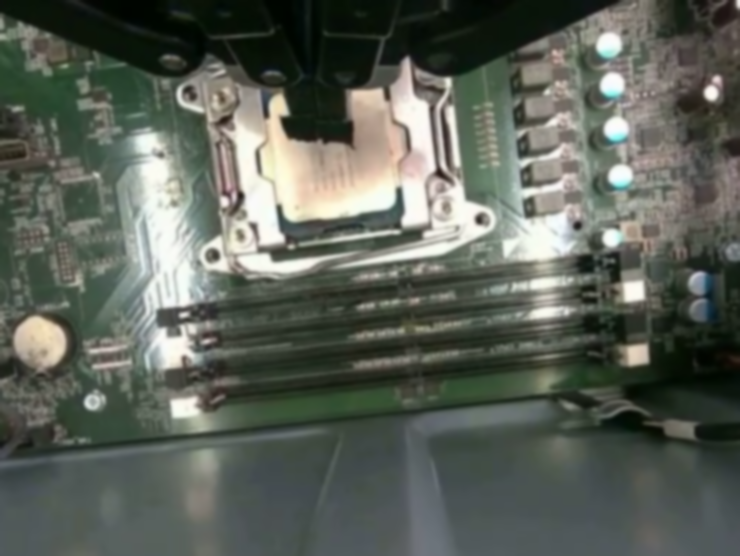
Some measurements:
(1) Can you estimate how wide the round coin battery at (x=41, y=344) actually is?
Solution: 2.3 centimeters
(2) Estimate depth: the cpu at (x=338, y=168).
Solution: 19.3 centimeters
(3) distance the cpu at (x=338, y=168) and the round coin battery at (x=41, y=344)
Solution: 12.4 centimeters
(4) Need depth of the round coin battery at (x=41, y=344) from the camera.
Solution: 20.8 centimeters
